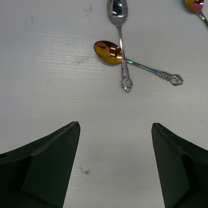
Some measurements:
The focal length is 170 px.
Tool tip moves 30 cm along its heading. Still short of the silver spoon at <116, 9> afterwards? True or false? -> False
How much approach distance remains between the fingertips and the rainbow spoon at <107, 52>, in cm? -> 15.3 cm
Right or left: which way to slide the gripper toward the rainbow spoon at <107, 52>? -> Left
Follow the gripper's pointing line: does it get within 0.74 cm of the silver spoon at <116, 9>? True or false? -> False
